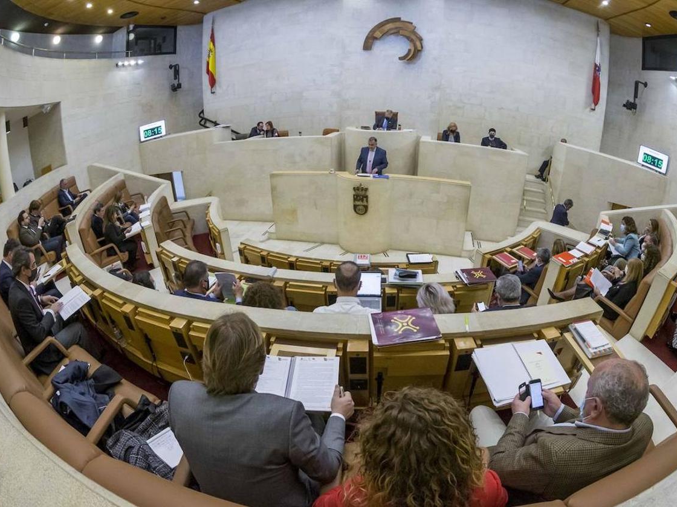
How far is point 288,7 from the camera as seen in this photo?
12632 mm

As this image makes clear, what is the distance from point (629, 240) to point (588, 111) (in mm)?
6924

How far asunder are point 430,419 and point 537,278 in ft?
16.0

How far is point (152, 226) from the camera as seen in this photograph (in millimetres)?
6723

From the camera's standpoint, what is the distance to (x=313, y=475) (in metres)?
1.75

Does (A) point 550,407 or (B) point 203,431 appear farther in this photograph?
(A) point 550,407

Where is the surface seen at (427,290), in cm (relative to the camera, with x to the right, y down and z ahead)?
(65, 27, 334)

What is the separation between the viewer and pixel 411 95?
1264 centimetres

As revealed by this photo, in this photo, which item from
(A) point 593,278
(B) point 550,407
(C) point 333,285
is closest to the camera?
(B) point 550,407

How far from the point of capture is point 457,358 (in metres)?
2.69

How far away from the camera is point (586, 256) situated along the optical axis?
231 inches

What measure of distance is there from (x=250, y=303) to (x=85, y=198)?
7.25 m

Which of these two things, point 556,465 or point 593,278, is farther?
point 593,278

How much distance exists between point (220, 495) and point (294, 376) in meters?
0.68

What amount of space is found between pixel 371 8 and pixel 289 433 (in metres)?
12.9

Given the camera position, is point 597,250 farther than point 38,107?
No

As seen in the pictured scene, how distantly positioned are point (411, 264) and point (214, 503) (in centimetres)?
444

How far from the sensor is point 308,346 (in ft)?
8.97

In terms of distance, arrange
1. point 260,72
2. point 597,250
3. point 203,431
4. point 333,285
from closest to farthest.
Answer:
point 203,431 < point 333,285 < point 597,250 < point 260,72

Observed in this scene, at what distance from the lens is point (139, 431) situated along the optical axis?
7.99 ft

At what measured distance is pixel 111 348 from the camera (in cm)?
414

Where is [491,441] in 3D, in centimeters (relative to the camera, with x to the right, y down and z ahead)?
(81, 99, 238)

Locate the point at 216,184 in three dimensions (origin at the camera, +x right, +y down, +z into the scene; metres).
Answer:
(-3.09, -1.73, 11.36)
